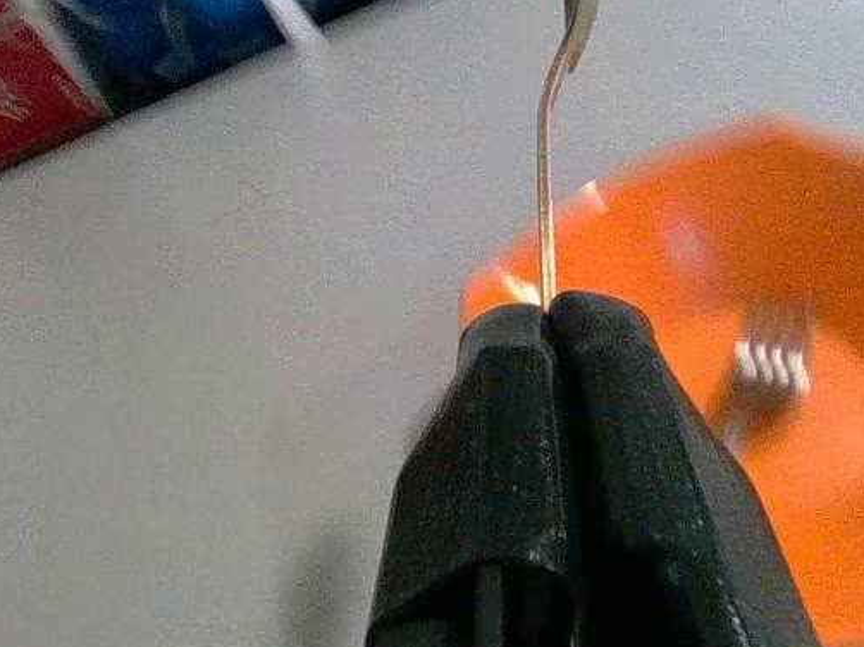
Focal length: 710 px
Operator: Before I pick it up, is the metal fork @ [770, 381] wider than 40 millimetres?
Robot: no
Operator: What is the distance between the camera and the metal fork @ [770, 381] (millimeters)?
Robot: 250 millimetres
